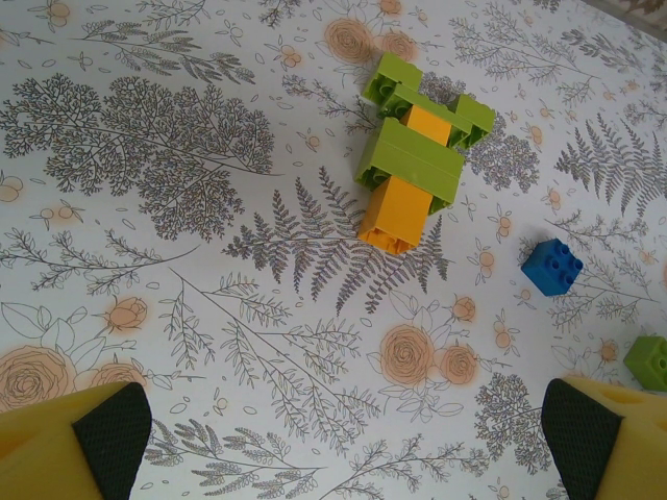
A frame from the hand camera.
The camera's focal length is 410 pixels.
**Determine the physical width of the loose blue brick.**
3.8 centimeters

